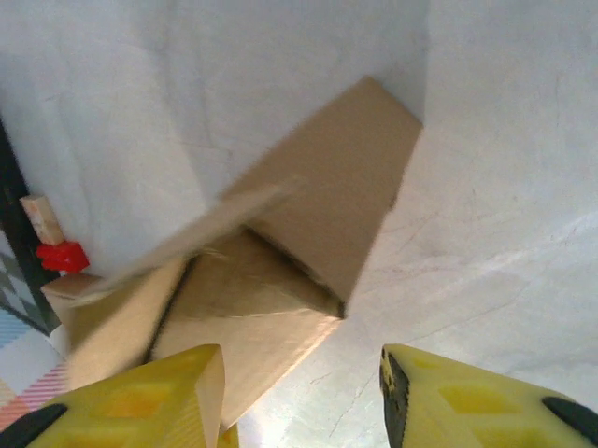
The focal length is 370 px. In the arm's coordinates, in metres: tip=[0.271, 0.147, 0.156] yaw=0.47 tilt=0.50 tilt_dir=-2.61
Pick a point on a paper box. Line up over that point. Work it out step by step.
Paper box: at (290, 271)
Where the gripper would land: (322, 331)
Offset right in the image ≈ -0.011 m
Offset up in the image ≈ 0.017 m
Image right, in the arm's axes = (cos(yaw), sin(yaw)) = (cos(0.47), sin(0.47)) = (0.892, 0.453)
Image up, in the arm's axes = (-sin(yaw), cos(yaw)) = (-0.453, 0.892)
Move = offset right × image right + offset up × image up = -0.011 × (0.892, 0.453) + 0.017 × (-0.453, 0.892) = (-0.018, 0.010) m
Target = tip + move = (0.271, 0.147) + (-0.018, 0.010) = (0.253, 0.157) m
Length of the move = √((-0.018)² + 0.010²) = 0.021 m
Already lined up (within 0.02 m)? 0.021 ≥ 0.02, so no
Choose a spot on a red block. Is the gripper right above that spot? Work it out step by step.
Red block: at (67, 257)
Where the gripper would land: (322, 331)
Offset right in the image ≈ -0.375 m
Offset up in the image ≈ -0.151 m, ignoring height (the point only appears above the landing spot because of the viewpoint)
Image right, in the arm's axes = (cos(yaw), sin(yaw)) = (cos(0.47), sin(0.47)) = (0.892, 0.453)
Image up, in the arm's axes = (-sin(yaw), cos(yaw)) = (-0.453, 0.892)
Move = offset right × image right + offset up × image up = -0.375 × (0.892, 0.453) + (-0.151) × (-0.453, 0.892) = (-0.266, -0.305) m
Target = tip + move = (0.271, 0.147) + (-0.266, -0.305) = (0.005, -0.158) m
Length of the move = √((-0.266)² + (-0.305)²) = 0.405 m
Lined up (within 0.02 m)? 0.405 ≥ 0.02, so no
